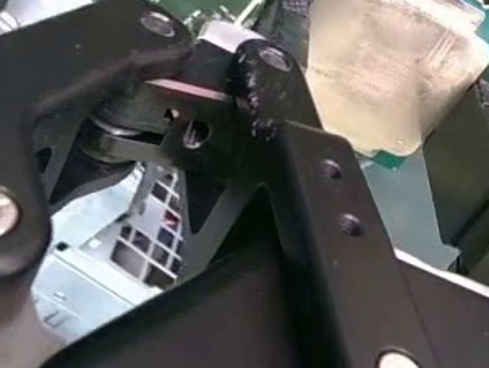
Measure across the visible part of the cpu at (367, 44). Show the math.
Actual size ~ 4.1 cm
Opposite edges: (310, 11), (458, 98)
Size in pixels = sqrt((458 - 310)**2 + (98 - 11)**2) = 172 px
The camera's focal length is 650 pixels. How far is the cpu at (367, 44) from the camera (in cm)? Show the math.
Depth = focal length * actual size / size in pixels = 650 * 4.1 / 172 = 15.5 cm
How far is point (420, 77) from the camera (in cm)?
14.8
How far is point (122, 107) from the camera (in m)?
0.100
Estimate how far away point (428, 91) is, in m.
0.151
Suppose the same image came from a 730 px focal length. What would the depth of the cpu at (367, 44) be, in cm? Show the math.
Depth = focal length * actual size / size in pixels = 730 * 4.1 / 172 = 17.4 cm
